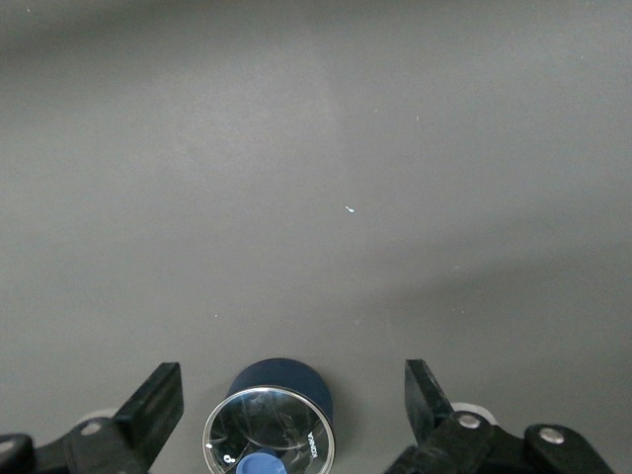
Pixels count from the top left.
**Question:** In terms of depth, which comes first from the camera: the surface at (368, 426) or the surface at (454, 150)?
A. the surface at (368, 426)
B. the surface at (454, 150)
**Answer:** B

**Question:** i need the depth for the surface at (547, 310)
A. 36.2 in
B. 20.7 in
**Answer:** B

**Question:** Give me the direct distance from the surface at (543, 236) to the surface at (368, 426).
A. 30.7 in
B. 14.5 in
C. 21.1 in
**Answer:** B

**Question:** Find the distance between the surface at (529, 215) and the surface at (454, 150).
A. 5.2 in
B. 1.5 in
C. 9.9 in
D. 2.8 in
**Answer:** A

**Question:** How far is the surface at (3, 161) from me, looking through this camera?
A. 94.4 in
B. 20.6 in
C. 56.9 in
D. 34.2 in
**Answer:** B

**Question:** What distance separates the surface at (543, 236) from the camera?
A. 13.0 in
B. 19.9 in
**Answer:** B

